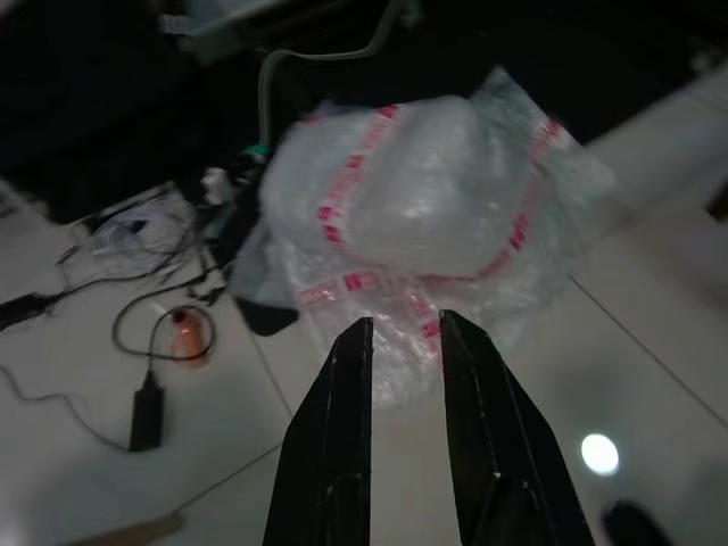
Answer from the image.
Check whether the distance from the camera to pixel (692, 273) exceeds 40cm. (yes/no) yes
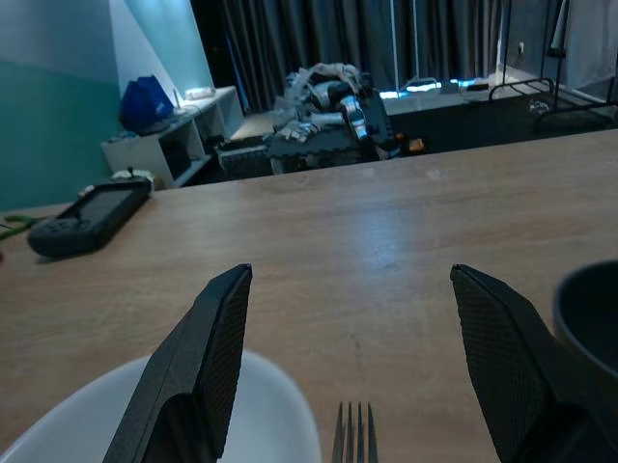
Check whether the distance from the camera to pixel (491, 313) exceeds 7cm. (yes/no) yes
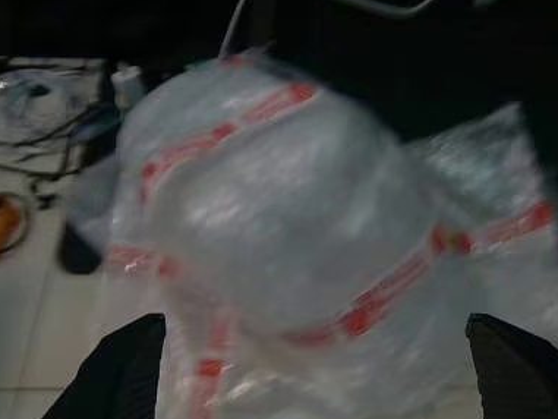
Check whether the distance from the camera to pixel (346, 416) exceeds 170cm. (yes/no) no
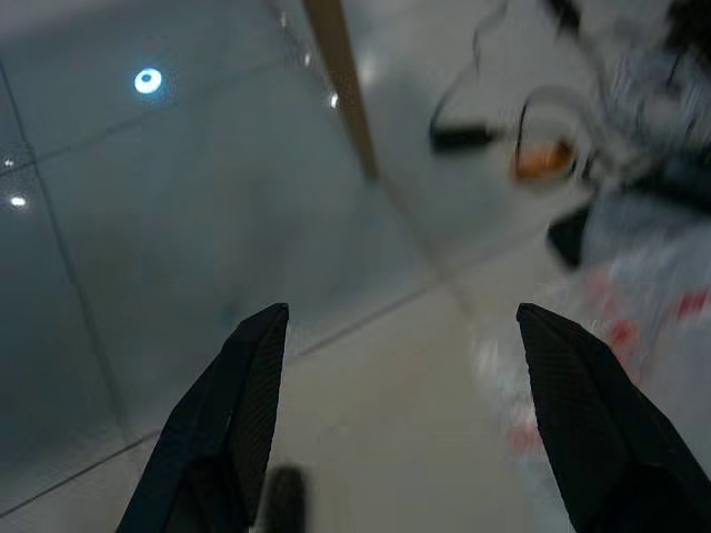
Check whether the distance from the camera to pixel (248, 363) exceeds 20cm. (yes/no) no
